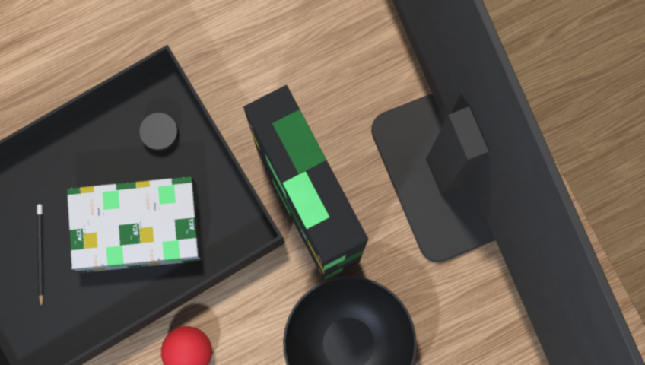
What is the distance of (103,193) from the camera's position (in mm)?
1396

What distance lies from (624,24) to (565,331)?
1.430m

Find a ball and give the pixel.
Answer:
(186, 347)

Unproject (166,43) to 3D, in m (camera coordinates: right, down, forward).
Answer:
(-0.219, -0.194, 1.494)

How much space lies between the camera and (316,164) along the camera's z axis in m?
1.174

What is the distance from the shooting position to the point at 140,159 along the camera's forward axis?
1464 mm

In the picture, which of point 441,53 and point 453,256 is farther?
point 453,256

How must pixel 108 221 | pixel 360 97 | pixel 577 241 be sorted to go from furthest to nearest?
1. pixel 360 97
2. pixel 108 221
3. pixel 577 241

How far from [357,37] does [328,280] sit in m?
0.353

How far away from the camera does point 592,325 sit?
1047mm

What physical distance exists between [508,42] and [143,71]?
46.97 inches

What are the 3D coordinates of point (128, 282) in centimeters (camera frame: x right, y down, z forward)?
(-26.0, 13.5, 143.7)

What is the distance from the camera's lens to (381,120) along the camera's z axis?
146.5 cm

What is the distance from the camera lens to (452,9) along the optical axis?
1.099 meters

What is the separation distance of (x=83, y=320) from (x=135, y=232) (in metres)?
0.148

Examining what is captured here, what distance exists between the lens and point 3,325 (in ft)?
4.684

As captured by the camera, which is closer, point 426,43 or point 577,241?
point 577,241

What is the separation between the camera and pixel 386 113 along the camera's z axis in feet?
4.813
